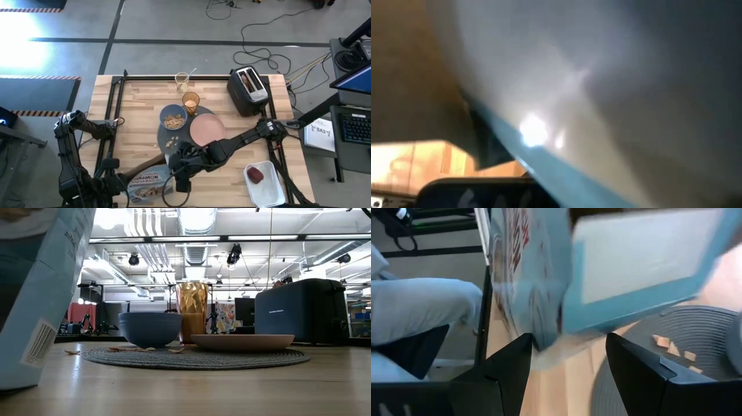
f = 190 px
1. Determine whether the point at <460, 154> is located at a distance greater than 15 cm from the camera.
Yes
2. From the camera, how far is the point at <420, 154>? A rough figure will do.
34 cm, roughly.
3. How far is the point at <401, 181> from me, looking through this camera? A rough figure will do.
Looks like 34 cm.
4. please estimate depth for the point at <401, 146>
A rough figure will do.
It's 34 cm away.
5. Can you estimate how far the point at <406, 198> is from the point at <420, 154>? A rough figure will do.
I get 8 cm.
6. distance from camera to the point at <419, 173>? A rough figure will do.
It's 33 cm away.
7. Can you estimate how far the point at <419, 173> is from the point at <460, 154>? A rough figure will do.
About 9 cm.
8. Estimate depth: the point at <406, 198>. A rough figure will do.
33 cm or so.
